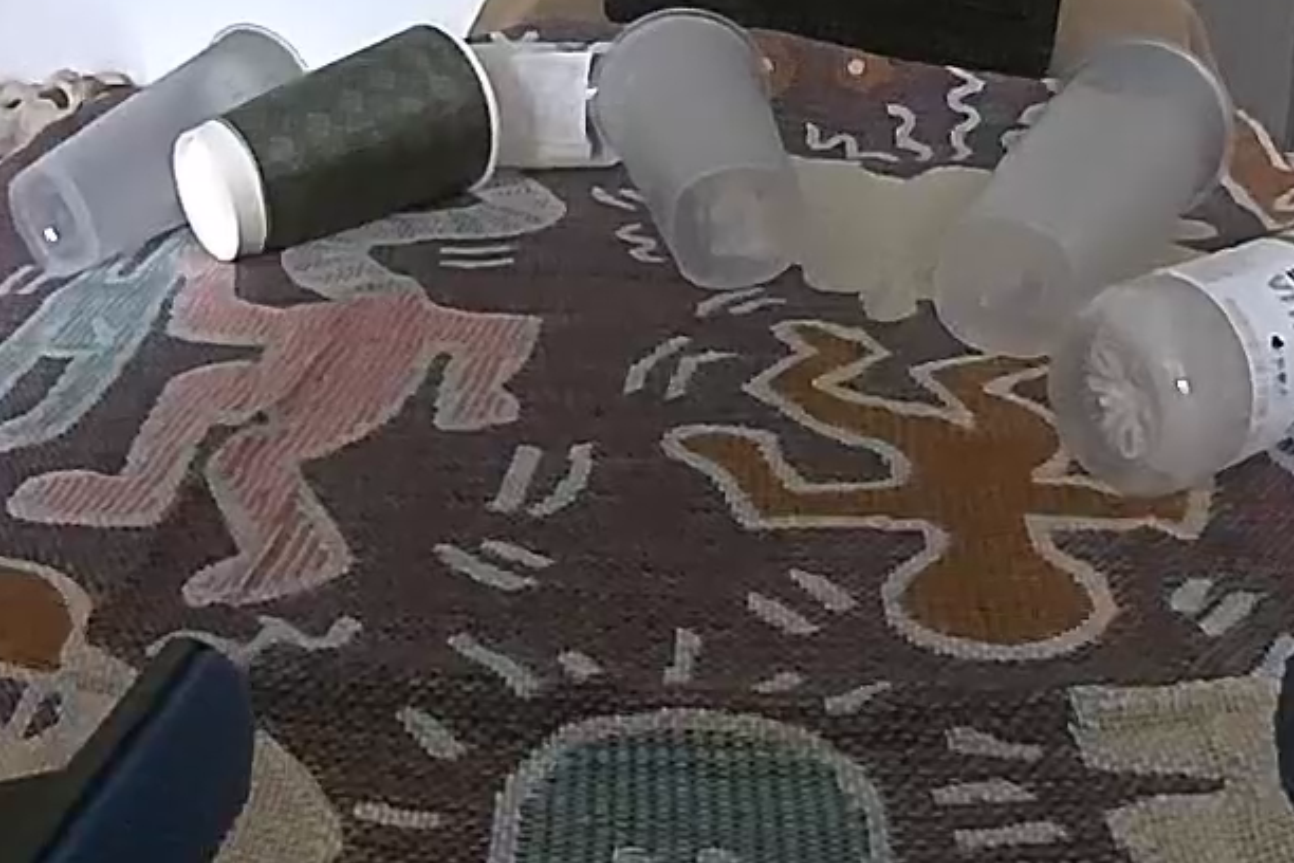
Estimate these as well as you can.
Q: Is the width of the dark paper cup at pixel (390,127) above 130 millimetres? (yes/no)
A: No.
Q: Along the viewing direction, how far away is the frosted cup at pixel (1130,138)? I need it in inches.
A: 19.8 inches.
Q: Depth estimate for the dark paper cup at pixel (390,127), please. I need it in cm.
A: 56.4 centimetres.
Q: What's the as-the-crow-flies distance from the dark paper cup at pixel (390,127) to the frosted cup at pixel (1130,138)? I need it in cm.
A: 31.9 centimetres.
